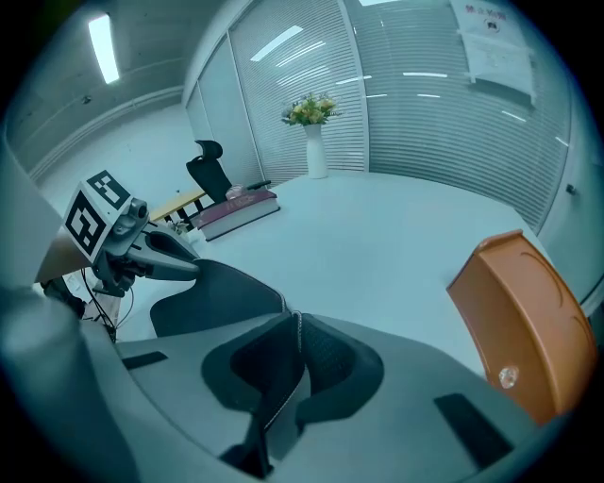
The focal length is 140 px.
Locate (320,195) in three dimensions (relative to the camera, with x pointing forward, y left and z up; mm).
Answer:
(437, -67, 151)

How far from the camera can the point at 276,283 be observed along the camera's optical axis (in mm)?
197

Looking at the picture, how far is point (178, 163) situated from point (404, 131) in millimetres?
3550

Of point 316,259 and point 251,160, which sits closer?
point 316,259

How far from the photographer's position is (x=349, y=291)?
0.543 ft

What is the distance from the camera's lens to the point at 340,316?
0.470 ft

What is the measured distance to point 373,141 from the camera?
2.115ft

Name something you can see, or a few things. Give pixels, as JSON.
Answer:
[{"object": "mat", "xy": [212, 295]}]

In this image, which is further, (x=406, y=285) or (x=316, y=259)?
(x=316, y=259)

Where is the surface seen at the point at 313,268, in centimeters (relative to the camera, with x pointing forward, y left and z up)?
(20.7, -2.1, -3.7)

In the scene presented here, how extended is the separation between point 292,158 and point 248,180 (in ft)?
2.79

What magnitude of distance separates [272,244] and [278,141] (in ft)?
3.90

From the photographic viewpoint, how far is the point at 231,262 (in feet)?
0.82

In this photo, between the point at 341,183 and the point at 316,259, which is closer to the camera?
the point at 316,259

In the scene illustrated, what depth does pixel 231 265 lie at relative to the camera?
0.24 meters

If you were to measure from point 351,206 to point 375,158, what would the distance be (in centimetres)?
61.3

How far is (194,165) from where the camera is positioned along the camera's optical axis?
78.7 cm

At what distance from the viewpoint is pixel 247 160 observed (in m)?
1.49
